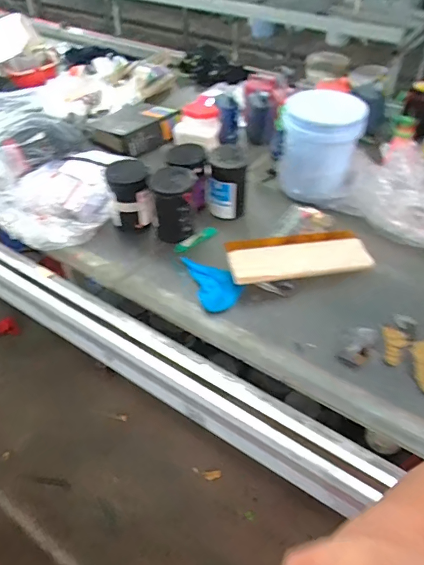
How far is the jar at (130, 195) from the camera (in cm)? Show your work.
Edges: (124, 158), (137, 230)
True size ≈ 18.3 cm
Size in pixels = √((137 − 124)² + (230 − 158)²) = 73 px
Focal length ≈ 420 px
Depth = focal length × true size ÷ size in pixels = 420 × 18.3 ÷ 73 = 105.3 cm
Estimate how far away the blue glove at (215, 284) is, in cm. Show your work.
Edges: (186, 257), (211, 313)
True size ≈ 14.1 cm
Size in pixels = √((211 − 186)² + (313 − 257)²) = 61 px
Depth = focal length × true size ÷ size in pixels = 420 × 14.1 ÷ 61 = 97.1 cm
